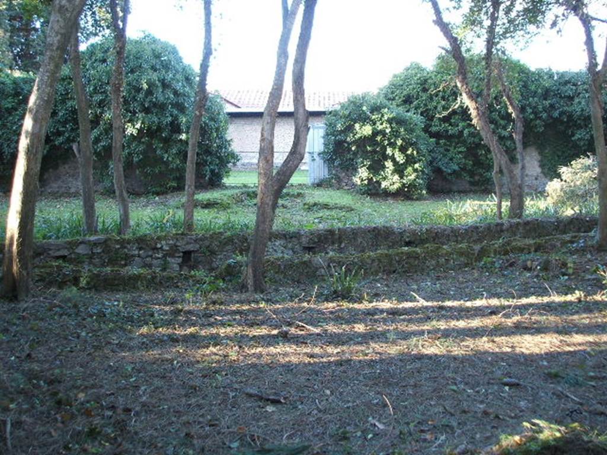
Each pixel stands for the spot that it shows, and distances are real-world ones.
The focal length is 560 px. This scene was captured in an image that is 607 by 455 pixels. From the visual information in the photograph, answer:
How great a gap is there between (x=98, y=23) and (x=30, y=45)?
1774 cm

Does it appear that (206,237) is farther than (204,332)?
Yes

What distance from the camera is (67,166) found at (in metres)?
16.2

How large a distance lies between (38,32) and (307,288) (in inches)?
942

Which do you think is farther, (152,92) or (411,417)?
(152,92)

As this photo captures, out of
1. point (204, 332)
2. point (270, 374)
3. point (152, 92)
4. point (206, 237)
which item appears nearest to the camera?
point (270, 374)

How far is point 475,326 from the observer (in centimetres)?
540

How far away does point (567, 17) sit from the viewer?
30.1 feet

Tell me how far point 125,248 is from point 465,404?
5859 mm

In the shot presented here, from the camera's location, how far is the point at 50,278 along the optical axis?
6926 millimetres

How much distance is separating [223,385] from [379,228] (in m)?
6.07

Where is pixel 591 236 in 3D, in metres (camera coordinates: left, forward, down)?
(-4.72, 9.27, 0.15)

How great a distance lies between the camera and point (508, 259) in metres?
8.71

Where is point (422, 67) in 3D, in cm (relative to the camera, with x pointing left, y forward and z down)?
(-389, 1838, -520)

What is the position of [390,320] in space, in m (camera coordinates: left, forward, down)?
(-0.89, 5.77, 0.95)

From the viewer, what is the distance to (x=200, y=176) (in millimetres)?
16125

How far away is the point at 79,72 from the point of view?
318 inches

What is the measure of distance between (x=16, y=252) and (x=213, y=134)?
10561mm

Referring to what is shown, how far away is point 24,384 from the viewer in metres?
3.62

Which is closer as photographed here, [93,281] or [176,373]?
[176,373]

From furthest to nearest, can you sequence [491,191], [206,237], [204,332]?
[491,191] → [206,237] → [204,332]

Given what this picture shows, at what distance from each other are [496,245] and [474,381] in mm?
5368

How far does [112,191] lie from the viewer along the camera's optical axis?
15562 millimetres
